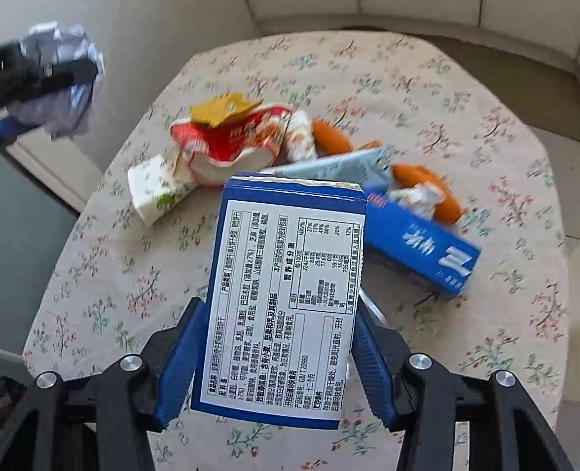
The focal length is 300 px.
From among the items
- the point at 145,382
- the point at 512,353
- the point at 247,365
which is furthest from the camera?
the point at 512,353

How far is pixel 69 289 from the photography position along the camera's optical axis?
1.054 ft

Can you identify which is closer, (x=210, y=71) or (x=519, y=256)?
(x=519, y=256)

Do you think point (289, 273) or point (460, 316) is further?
point (460, 316)

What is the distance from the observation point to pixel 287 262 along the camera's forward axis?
0.106 m

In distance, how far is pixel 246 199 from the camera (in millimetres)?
112

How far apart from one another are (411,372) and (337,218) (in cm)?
5.9

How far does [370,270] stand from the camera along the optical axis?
0.838ft

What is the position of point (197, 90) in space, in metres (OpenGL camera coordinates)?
(-0.148, 0.235, -0.437)

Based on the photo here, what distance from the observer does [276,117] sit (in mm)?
314

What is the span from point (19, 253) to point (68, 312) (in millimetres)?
133

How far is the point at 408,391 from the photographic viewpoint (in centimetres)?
6.8

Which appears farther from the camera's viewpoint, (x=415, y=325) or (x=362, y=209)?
(x=415, y=325)

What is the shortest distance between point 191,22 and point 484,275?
2.849 feet

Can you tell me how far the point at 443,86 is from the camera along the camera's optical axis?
33.5cm

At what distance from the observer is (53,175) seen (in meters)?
0.335

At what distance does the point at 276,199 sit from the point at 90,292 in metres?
0.325

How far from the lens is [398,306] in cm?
23.6

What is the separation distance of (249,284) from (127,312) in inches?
9.92

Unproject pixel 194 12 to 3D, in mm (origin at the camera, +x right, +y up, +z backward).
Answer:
(-258, 621, -647)

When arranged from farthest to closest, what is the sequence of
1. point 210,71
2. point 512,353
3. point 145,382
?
point 210,71 > point 512,353 > point 145,382

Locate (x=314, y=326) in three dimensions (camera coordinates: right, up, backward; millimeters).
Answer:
(9, -32, -102)

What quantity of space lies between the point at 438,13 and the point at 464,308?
940 millimetres
